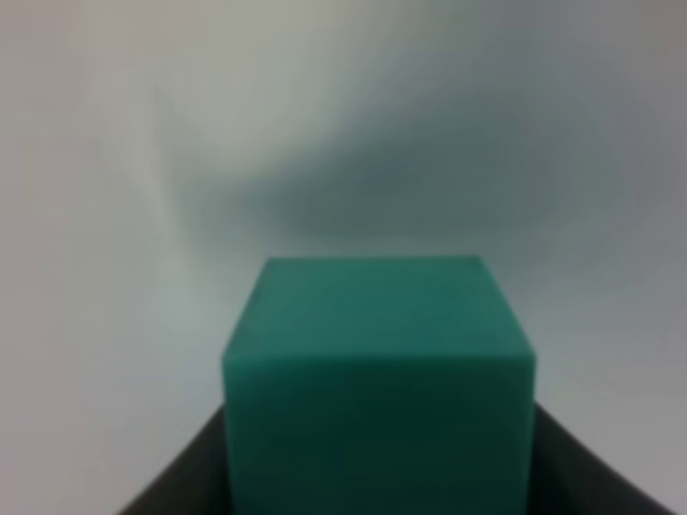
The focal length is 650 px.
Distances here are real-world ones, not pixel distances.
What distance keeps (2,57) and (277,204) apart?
0.08 metres

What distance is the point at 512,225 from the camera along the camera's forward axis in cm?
17.3

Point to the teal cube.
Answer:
(378, 366)

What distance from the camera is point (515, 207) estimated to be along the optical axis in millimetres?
172

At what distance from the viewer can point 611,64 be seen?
16.3 centimetres

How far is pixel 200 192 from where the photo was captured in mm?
172

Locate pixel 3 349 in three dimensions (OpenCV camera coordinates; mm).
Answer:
(-96, 25, 185)

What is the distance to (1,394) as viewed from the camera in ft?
0.62

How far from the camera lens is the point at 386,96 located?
0.548ft

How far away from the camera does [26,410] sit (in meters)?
0.19

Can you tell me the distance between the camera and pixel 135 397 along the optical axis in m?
0.19

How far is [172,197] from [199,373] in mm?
51

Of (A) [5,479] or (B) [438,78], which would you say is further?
(A) [5,479]

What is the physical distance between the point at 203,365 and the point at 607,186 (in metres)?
0.12

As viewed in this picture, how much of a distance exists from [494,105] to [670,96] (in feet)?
0.14

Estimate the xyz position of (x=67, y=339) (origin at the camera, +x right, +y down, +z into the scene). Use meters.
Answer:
(-0.078, 0.023, 0.184)
